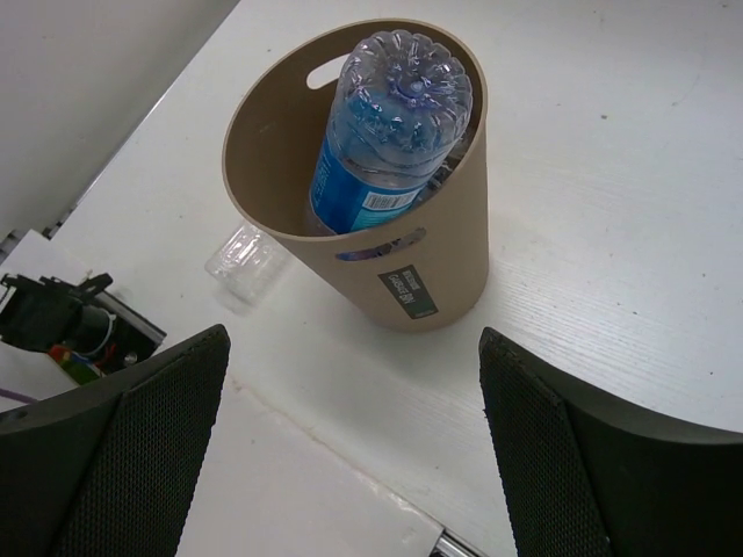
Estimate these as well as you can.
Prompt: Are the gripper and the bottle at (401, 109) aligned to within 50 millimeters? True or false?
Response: True

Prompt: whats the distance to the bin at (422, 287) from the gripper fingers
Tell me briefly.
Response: Straight-line range from the fingertips to the bin: 229 millimeters.

